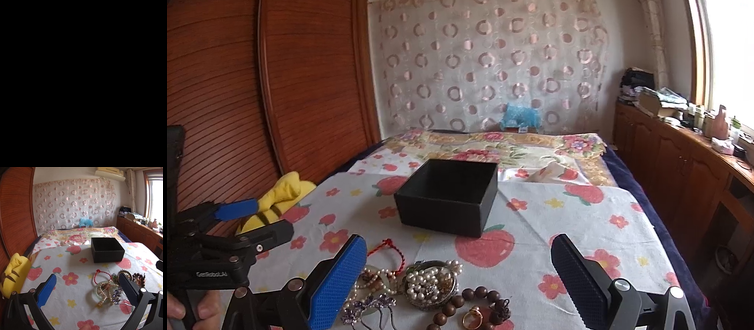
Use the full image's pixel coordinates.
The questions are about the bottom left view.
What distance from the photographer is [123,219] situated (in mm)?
1764

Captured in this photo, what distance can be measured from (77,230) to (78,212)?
0.832m

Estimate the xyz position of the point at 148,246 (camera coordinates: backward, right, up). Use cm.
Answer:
(-103.9, 125.8, 6.4)

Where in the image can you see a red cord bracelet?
(101, 275)

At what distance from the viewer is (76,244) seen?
0.967 m

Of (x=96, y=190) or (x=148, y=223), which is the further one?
(x=96, y=190)

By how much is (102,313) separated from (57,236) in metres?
1.259

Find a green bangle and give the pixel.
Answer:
[104,292]

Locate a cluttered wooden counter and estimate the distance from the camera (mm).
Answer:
[150, 234], 969 mm

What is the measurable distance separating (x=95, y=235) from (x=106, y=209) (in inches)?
47.38

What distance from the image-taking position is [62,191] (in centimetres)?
157.5

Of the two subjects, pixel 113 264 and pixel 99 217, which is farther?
pixel 99 217

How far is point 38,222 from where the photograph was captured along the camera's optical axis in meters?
1.901

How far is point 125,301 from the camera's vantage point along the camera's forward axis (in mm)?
154

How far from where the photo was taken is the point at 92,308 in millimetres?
153

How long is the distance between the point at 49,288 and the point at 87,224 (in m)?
2.038

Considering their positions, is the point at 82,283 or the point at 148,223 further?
the point at 148,223

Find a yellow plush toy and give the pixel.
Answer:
(14, 276)

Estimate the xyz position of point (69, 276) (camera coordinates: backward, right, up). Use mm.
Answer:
(-252, -41, -97)

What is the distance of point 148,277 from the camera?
0.675ft

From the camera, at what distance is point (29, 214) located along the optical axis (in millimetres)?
920
